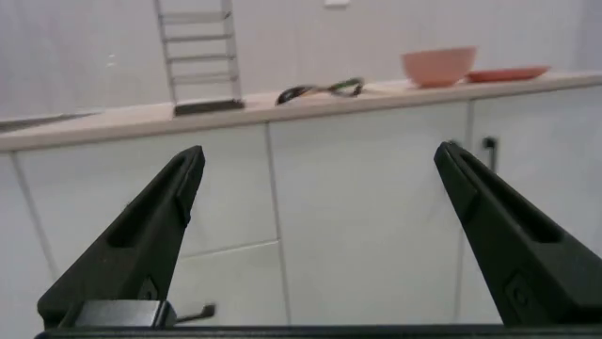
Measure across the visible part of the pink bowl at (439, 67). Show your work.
True size ≈ 13.5 cm
Opposite edges: (406, 71), (472, 64)
Apparent size = √((472 − 406)² + (71 − 64)²) = 66 px
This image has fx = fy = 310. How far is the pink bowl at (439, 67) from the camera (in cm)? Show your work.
Depth = focal length × true size / apparent size = 310 × 13.5 / 66 = 63.4 cm
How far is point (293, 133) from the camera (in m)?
0.533
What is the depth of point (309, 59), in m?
1.085
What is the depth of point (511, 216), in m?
0.095
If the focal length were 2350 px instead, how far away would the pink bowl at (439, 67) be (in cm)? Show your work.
Depth = focal length × true size / apparent size = 2350 × 13.5 / 66 = 480.7 cm
